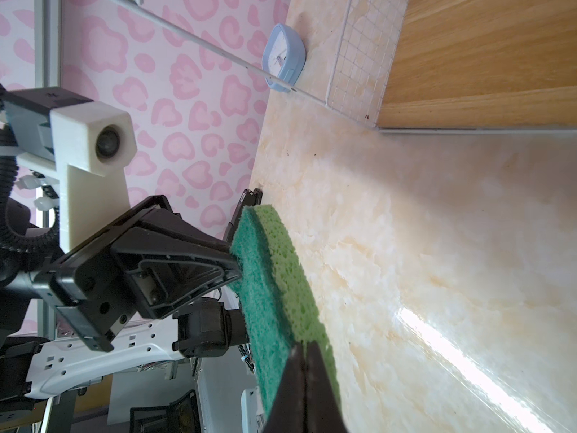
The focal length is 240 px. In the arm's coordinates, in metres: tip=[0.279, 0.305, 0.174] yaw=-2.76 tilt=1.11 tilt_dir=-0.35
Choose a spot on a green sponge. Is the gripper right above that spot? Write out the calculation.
Green sponge: pixel (272, 289)
Spot straight below the gripper: (485, 313)
Offset right in the image ~ -0.026 m
Offset up in the image ~ 0.022 m
Image right, in the arm's axes = (cos(yaw), sin(yaw)) = (cos(-2.76), sin(-2.76)) = (-0.928, -0.372)
Image up, in the arm's axes = (-sin(yaw), cos(yaw)) = (0.372, -0.928)
Move = offset right * image right + offset up * image up = -0.026 * (-0.928, -0.372) + 0.022 * (0.372, -0.928) = (0.032, -0.011) m
Target = tip + move = (0.279, 0.305) + (0.032, -0.011) = (0.311, 0.294) m
Distance to move = sqrt(0.032**2 + (-0.011)**2) = 0.034 m
Lined up (within 0.02 m)? 0.034 >= 0.02, so no
